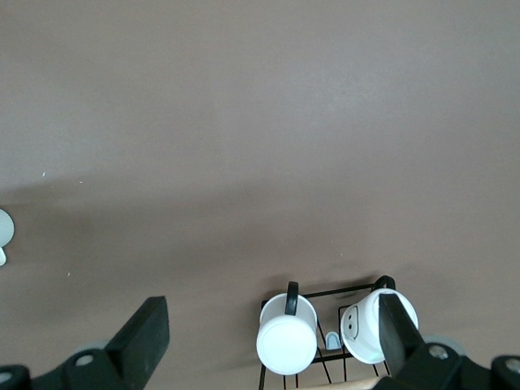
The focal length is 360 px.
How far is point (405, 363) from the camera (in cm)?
10.9
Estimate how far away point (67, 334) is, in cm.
66.1
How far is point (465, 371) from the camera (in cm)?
10.0
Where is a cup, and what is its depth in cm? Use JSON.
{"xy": [286, 339], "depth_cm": 51.6}
